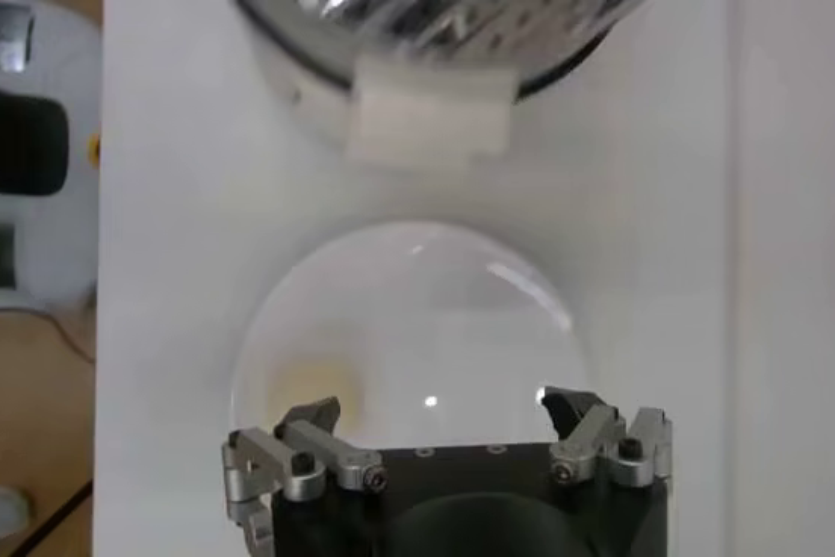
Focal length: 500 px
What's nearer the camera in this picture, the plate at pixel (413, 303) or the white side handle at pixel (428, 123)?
The white side handle.
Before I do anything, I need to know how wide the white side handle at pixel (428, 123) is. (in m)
0.055 metres.
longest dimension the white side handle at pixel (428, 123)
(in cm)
9.2 centimetres.
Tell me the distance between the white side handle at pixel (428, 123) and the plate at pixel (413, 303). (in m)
0.214 metres.
